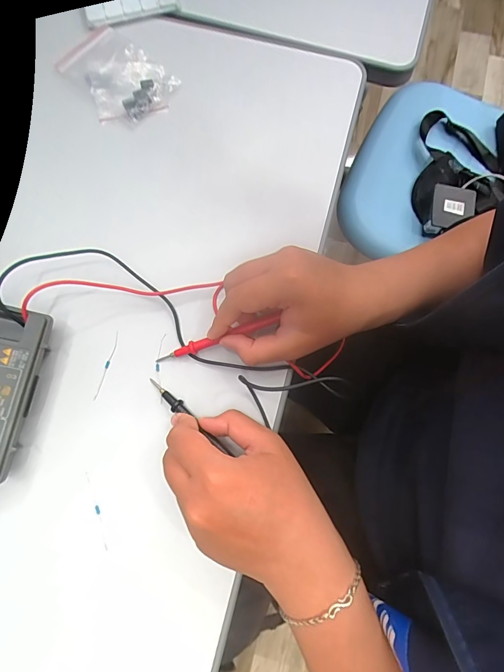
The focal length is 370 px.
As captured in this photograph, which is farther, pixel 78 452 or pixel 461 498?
pixel 78 452

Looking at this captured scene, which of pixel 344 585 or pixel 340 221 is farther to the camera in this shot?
pixel 340 221

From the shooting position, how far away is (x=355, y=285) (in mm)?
263

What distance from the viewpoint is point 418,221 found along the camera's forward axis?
2.040 feet

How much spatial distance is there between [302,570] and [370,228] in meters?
0.547

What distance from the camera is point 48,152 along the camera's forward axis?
38.0cm

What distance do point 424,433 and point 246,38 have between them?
1.289ft

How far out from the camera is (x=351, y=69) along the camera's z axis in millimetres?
369

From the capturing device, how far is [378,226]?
620mm

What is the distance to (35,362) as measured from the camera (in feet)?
0.894

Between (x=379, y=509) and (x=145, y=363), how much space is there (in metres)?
0.243

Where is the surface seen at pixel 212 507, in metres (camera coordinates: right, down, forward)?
(-0.023, 0.097, 0.209)

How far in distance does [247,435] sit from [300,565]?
0.269ft

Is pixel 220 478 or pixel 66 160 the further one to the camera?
pixel 66 160

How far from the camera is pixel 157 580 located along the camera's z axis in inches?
10.28

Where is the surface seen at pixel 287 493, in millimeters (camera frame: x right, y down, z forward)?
(22, 94, 221)

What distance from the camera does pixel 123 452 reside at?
11.22 inches

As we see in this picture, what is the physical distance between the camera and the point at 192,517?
0.213 metres

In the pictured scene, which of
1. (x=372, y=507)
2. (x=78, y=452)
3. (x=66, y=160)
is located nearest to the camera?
(x=78, y=452)

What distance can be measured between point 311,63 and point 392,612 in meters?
0.469

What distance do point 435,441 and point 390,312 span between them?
0.319 ft

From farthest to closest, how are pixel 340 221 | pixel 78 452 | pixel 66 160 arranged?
pixel 340 221 > pixel 66 160 > pixel 78 452

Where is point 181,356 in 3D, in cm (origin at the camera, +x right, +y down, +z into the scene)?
(-5.7, 1.7, 30.0)
